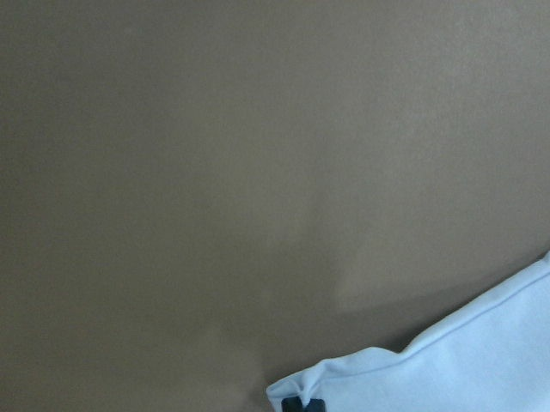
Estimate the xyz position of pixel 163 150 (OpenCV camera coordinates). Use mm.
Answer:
(-52, -27, 188)

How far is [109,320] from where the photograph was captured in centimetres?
18.1

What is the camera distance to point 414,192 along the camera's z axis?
0.21 metres

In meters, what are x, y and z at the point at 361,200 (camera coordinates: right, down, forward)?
(0.044, -0.004, 0.203)

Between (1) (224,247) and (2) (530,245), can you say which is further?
(2) (530,245)

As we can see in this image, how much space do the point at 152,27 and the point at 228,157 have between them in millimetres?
72

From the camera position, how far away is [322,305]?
0.20 m

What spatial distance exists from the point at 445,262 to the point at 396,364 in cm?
5.9

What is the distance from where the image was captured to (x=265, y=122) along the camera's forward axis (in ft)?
0.64

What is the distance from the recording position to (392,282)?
8.07 inches

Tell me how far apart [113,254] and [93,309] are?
2.6cm

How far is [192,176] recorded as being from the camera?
0.619 ft

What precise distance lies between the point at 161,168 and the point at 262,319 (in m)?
0.09

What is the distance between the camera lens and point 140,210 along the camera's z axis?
187mm

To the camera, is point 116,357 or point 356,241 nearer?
point 116,357

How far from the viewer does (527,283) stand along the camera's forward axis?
0.22 meters

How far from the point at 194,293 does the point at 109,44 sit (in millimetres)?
127

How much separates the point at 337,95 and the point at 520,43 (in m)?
0.12

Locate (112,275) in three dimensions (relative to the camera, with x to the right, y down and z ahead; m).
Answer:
(-0.075, 0.031, 0.183)

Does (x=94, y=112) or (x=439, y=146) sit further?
(x=439, y=146)

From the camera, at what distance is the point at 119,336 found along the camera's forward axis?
0.18 m
